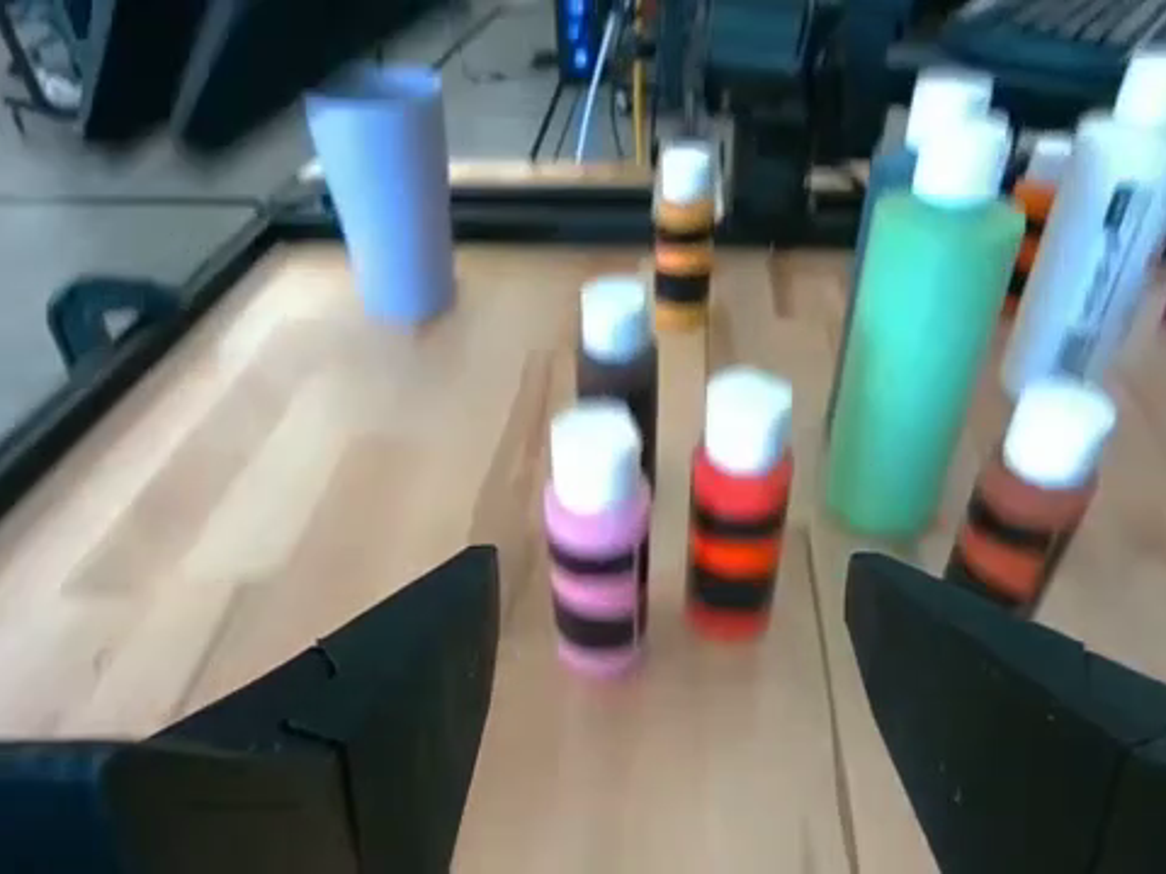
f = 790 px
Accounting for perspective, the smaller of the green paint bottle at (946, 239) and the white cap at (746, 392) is the white cap.
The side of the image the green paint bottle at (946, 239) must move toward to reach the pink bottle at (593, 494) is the left.
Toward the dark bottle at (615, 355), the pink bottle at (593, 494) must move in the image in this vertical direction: up.
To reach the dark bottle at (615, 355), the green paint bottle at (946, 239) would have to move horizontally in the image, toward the left.
